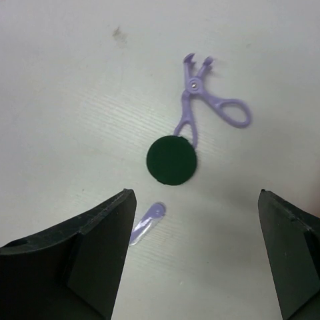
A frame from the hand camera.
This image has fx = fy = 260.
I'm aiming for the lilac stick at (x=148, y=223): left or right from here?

left

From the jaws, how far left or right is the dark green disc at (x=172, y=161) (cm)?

left: 2.5

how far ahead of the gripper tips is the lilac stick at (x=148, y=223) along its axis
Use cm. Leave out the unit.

4.8

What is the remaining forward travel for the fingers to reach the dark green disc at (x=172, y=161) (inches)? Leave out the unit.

3.7

